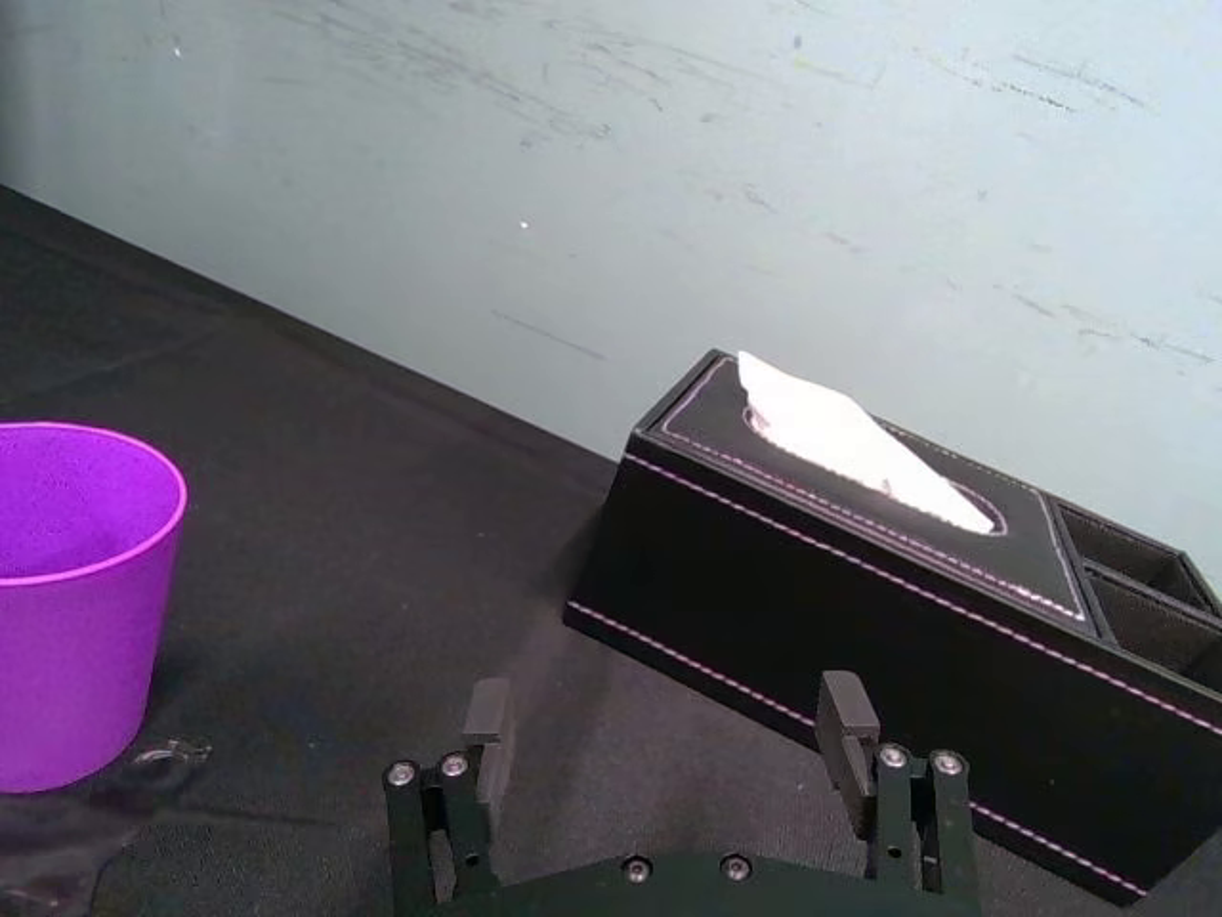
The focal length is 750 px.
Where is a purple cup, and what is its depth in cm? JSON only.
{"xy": [69, 612], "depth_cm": 16.6}
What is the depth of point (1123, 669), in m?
0.240
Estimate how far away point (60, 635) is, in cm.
16.8
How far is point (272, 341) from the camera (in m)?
0.444
